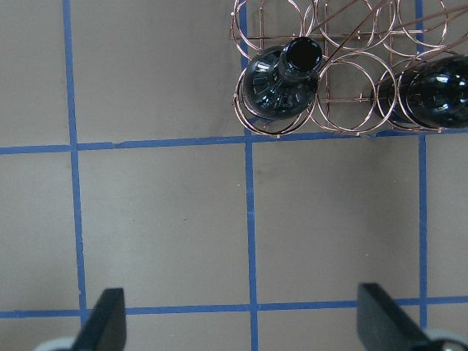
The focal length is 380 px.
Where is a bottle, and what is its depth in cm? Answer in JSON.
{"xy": [292, 68], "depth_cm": 27.1}
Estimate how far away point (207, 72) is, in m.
0.52
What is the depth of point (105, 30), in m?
0.52
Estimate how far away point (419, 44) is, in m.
0.49
